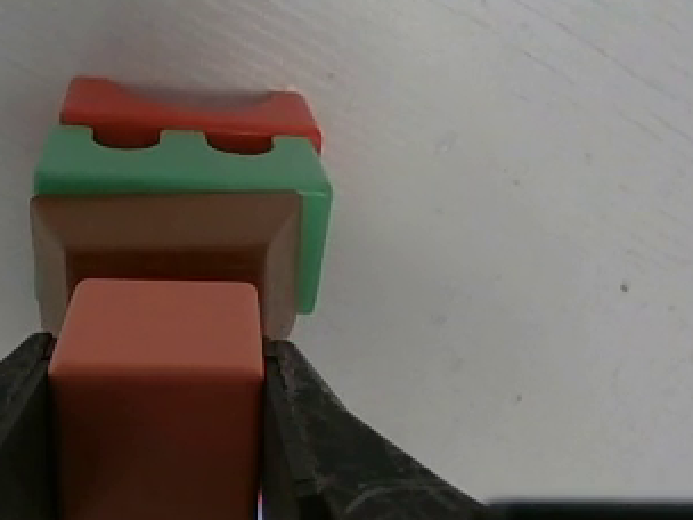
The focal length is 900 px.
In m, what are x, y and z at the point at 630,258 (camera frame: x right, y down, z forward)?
(0.079, 0.000, 0.271)

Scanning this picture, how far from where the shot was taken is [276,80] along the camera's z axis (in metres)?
0.227

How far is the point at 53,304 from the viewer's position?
0.163 meters

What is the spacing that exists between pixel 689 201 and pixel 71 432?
198 mm

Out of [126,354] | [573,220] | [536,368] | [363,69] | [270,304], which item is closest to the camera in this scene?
[126,354]

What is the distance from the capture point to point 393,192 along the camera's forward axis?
0.812ft

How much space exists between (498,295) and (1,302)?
5.61 inches

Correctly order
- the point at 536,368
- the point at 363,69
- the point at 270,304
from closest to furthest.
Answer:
the point at 270,304 < the point at 363,69 < the point at 536,368

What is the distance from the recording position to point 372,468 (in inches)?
3.60

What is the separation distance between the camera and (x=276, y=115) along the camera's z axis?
0.210 metres

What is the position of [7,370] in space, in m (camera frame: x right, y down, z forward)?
(-0.046, 0.015, 0.118)

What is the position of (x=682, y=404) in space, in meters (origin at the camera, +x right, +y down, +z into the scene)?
(0.104, 0.045, 0.301)

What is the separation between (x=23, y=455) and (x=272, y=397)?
0.107 ft

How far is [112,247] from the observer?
0.154 meters

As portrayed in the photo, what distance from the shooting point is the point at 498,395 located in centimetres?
28.7

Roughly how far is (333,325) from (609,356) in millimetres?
86

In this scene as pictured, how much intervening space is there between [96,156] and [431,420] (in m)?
0.152

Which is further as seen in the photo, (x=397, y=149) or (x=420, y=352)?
(x=420, y=352)

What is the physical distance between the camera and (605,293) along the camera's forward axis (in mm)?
275

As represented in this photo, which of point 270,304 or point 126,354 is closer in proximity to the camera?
point 126,354

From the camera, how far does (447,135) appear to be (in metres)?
0.242

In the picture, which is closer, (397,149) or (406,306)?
(397,149)

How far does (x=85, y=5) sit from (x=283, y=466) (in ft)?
0.478
